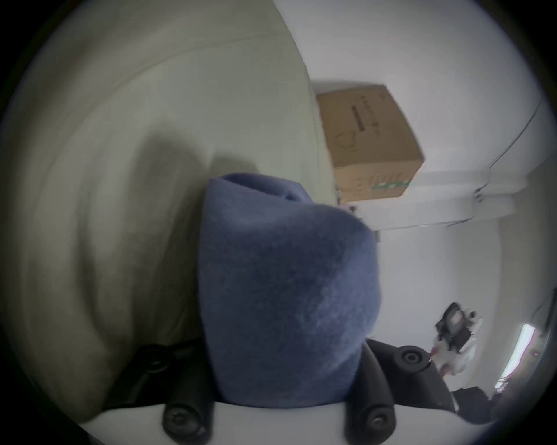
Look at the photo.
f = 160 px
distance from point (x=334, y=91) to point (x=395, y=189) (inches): 27.0
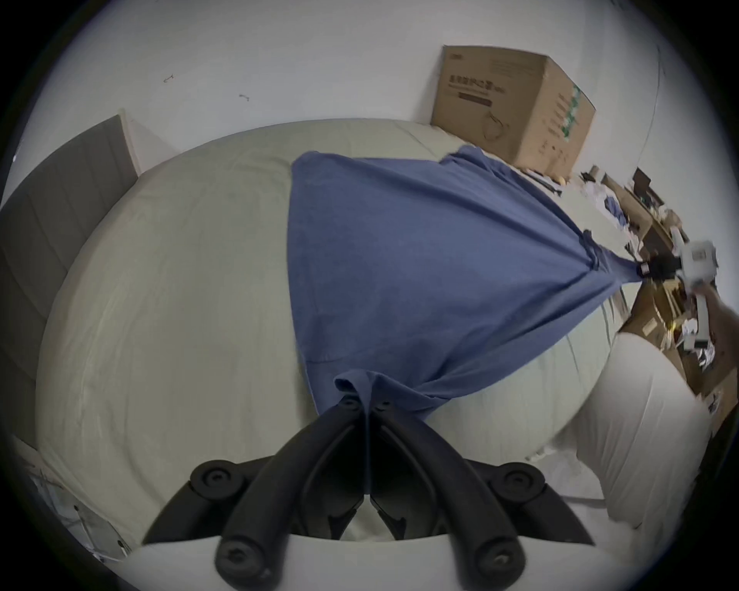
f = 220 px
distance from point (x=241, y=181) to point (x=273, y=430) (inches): 15.9
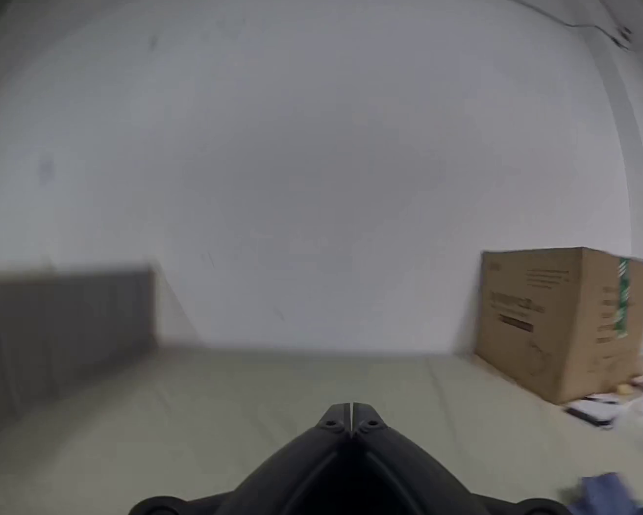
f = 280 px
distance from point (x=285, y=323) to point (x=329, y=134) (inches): 34.0
